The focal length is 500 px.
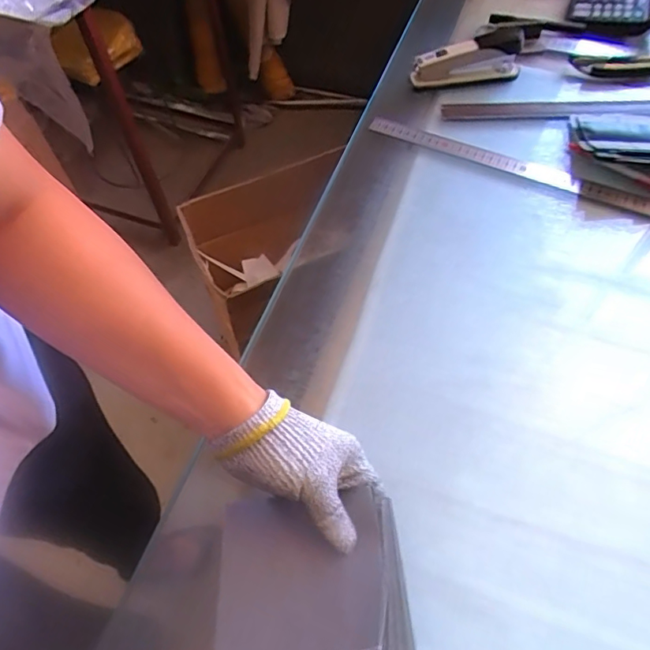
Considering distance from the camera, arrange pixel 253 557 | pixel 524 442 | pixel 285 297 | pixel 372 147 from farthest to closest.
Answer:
pixel 372 147
pixel 285 297
pixel 524 442
pixel 253 557

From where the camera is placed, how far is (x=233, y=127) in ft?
6.064

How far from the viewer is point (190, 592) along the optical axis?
1.037 metres

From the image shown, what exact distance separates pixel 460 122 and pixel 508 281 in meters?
0.277

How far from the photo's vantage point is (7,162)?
1.061ft

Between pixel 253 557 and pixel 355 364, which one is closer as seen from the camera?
pixel 253 557

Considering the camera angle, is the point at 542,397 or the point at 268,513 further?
the point at 542,397

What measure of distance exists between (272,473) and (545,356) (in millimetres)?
309

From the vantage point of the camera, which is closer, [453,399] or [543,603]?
[543,603]

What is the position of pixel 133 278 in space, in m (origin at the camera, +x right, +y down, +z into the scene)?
(-0.135, -0.033, 0.355)

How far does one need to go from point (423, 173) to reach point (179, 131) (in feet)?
5.110

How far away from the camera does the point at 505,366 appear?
49.3cm

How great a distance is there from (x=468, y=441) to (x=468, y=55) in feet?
1.819

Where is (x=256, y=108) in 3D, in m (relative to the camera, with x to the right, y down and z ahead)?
(-0.255, -0.809, 1.884)

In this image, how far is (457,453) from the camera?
0.449m

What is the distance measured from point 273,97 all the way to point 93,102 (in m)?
0.680

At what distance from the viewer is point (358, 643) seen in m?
0.323

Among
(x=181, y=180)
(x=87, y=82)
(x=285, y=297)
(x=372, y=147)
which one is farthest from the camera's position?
(x=181, y=180)

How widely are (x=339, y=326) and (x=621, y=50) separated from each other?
0.719 metres

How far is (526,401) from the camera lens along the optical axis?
1.557 ft

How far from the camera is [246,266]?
3.870ft

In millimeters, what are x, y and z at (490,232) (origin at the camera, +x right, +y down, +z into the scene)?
(187, -105, 570)

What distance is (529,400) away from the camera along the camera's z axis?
476 mm
